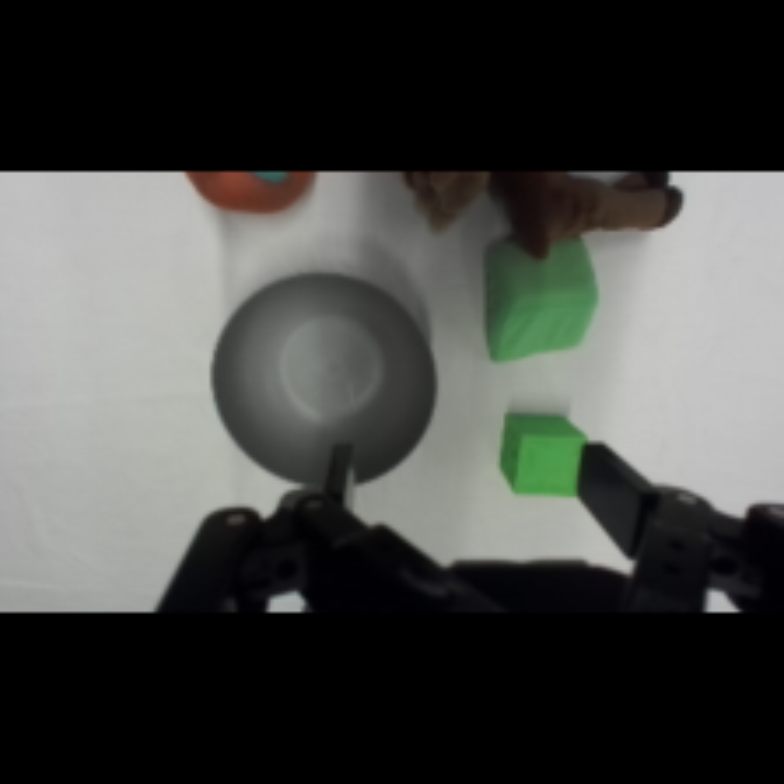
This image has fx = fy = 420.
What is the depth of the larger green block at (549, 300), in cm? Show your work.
Real span ≈ 8.1 cm
Edge pixels: (489, 303), (598, 298)
Span in the image = √((598 − 489)² + (303 − 298)²) = 109 px
Distance from the camera = focal length × real span / span in the image = 420 × 8.1 / 109 = 31.2 cm
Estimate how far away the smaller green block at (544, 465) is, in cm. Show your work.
Real span ≈ 6.7 cm
Edge pixels: (544, 418), (544, 495)
Span in the image = 495 − 418 = 77 px
Distance from the camera = focal length × real span / span in the image = 420 × 6.7 / 77 = 36.5 cm
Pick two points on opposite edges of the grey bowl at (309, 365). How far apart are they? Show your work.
Real span ≈ 17.7 cm
Edge pixels: (215, 381), (435, 381)
Span in the image = 435 − 215 = 220 px
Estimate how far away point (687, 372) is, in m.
0.387
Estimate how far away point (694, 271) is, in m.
0.362
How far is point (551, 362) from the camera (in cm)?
38.4
